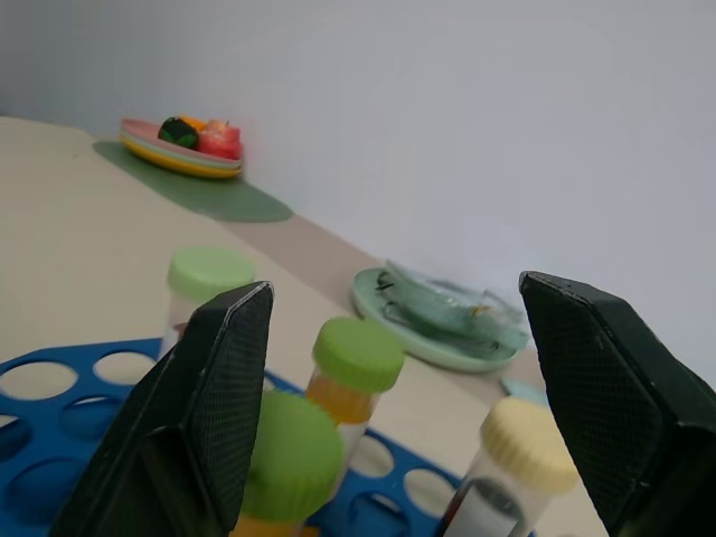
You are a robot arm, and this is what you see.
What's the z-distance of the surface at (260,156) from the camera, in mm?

763

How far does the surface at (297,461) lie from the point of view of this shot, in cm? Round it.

10

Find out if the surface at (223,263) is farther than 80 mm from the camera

Yes.

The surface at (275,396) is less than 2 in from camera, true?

No.

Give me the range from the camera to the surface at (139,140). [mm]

670

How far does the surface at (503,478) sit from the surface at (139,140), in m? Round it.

0.70

